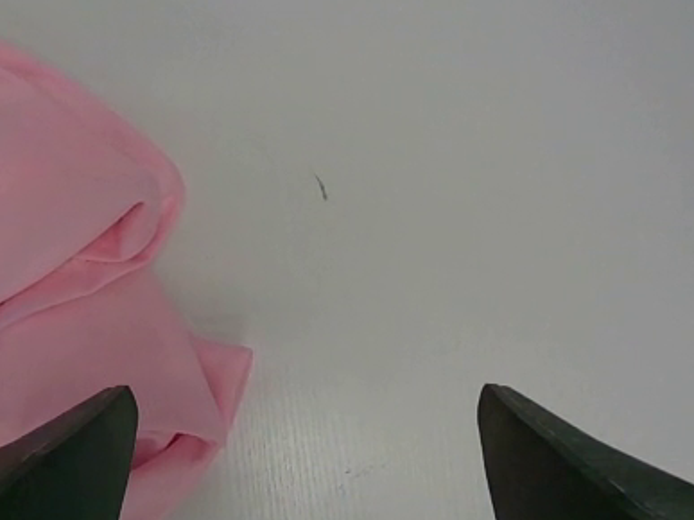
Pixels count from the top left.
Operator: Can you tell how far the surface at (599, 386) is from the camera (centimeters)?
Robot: 39.1 centimetres
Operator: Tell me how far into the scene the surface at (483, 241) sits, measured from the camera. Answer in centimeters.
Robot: 39.1 centimetres
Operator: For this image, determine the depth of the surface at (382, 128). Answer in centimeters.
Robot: 38.9 centimetres
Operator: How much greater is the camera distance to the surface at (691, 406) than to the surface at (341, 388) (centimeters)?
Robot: 5.8 centimetres
